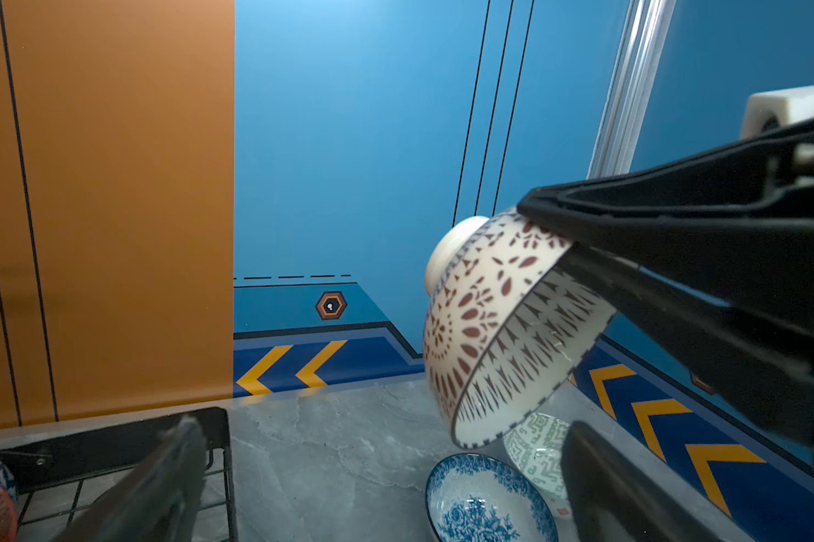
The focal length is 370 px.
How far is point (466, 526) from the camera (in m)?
0.37
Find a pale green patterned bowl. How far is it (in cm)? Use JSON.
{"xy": [536, 448], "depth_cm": 45.5}
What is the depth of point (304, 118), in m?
0.46
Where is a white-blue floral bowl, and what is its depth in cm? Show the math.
Pixel: (491, 508)
Edges: (427, 510), (549, 510)
Apparent span = 549 - 427 = 122 px
Real span ≈ 11.5 cm
Distance = focal length * real span / apparent span = 370 * 11.5 / 122 = 34.9 cm
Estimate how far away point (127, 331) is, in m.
0.46
